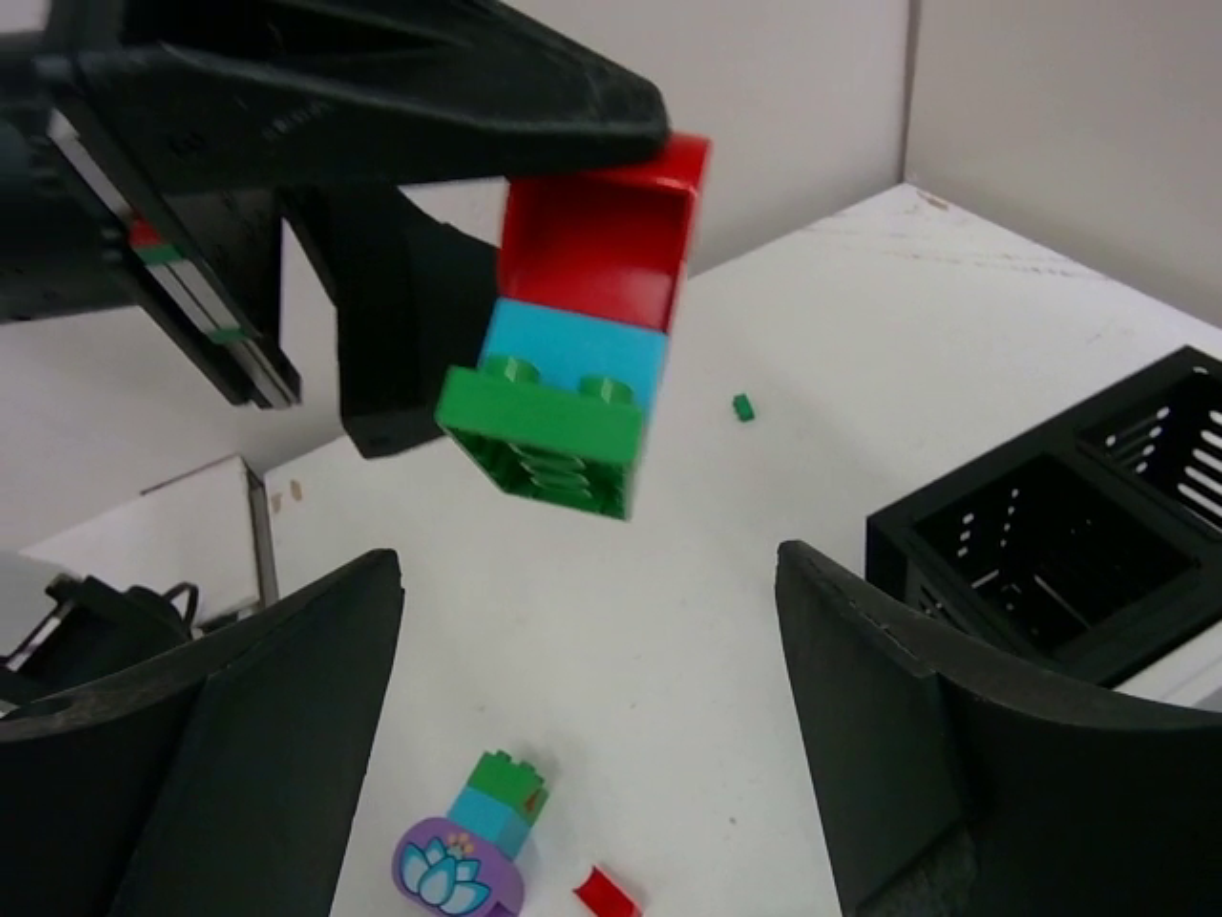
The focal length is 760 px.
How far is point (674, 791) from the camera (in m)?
0.401
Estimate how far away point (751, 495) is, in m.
0.533
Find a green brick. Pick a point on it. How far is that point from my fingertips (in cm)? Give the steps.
Where the fingertips would meet: at (588, 561), depth ≈ 14.9 cm
Green brick: at (503, 778), depth ≈ 39.5 cm
Ahead = object depth - fingertip depth = 39.5 - 14.9 = 24.6 cm
Right of the fingertips ≈ -5.3 cm
Down from the fingertips ≈ 14.6 cm
Total distance = sqrt(ahead^2 + right^2 + down^2) = sqrt(24.6^2 + (-5.3)^2 + 14.6^2) = 29.1 cm
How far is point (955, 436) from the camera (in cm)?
52.9
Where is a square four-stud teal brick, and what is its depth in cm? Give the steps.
Position in the image: (566, 344)
Edges: (490, 326), (661, 375)
Span in the image = sqrt((661 - 490)^2 + (375 - 326)^2) = 178 px
Real span ≈ 3.2 cm
Depth = focal length * real span / span in the image = 760 * 3.2 / 178 = 13.7 cm
